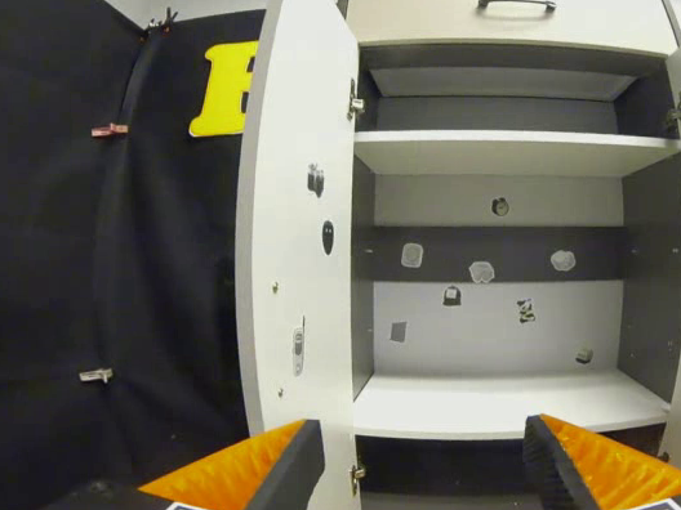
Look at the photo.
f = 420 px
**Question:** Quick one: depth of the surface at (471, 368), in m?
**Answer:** I'd say 0.728 m.

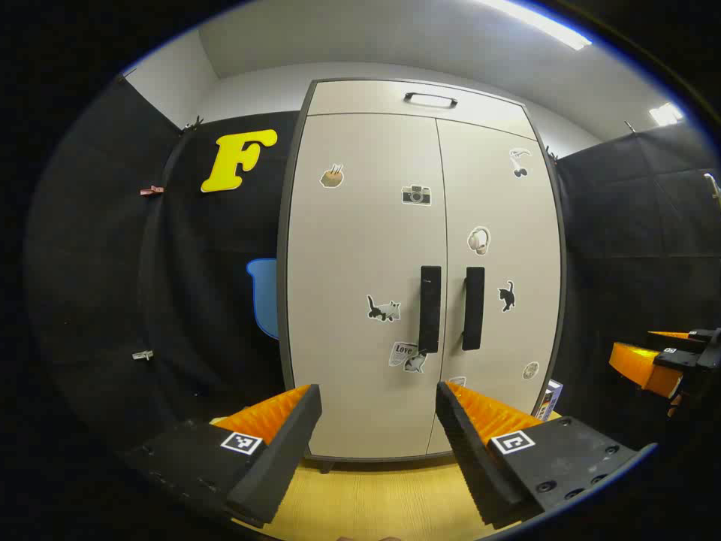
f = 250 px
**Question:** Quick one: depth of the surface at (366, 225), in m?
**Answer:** I'd say 0.363 m.

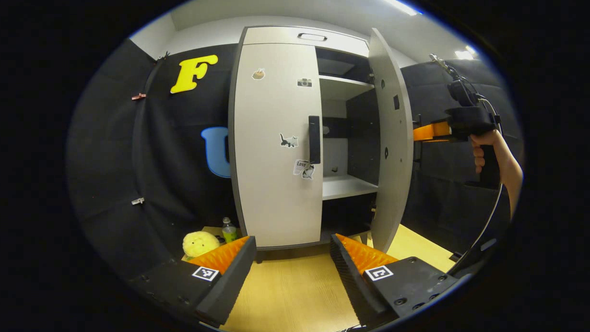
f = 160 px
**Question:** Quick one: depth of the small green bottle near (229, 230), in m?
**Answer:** I'd say 0.550 m.

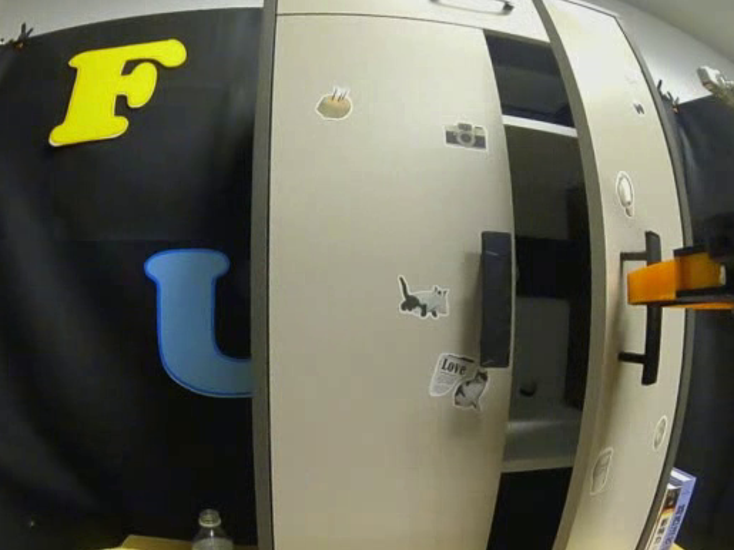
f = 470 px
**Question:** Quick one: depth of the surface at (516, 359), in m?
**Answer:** I'd say 0.757 m.

